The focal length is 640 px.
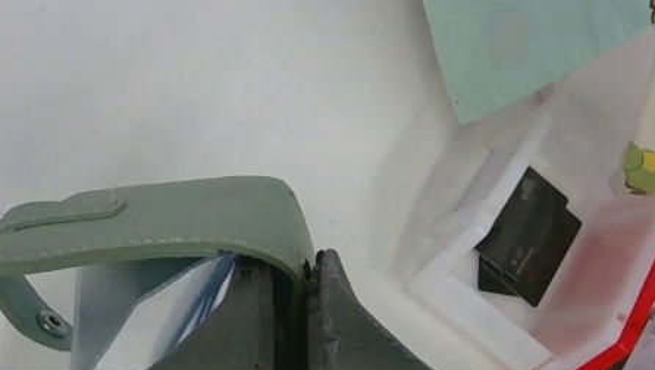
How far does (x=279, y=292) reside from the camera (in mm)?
118

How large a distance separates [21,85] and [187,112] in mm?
107

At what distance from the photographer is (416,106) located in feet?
1.623

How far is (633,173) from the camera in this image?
0.340 meters

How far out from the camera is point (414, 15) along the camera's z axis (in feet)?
1.690

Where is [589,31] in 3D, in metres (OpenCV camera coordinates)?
(0.132, -0.078, 0.326)

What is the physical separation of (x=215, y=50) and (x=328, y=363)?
0.398 metres

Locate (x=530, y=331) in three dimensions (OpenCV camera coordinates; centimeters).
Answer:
(15.0, 10.8, 47.5)

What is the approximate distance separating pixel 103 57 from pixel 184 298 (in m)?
0.328

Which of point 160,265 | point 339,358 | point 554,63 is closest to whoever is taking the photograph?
point 339,358

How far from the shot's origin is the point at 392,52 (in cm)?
50.0

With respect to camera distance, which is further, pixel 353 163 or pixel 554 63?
pixel 353 163

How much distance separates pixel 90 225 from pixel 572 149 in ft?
1.510

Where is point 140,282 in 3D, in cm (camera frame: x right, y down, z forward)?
(-4.2, 2.2, 13.9)

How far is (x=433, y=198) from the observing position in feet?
1.575

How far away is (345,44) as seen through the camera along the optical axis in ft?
1.601

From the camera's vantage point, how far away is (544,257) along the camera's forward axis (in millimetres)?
492

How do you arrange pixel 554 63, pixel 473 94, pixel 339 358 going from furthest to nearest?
pixel 473 94, pixel 554 63, pixel 339 358

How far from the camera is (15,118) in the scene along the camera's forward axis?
0.397m

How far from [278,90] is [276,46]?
35 millimetres

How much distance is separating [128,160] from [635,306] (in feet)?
1.127

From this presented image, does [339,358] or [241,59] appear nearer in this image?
[339,358]

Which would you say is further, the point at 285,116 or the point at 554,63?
the point at 285,116
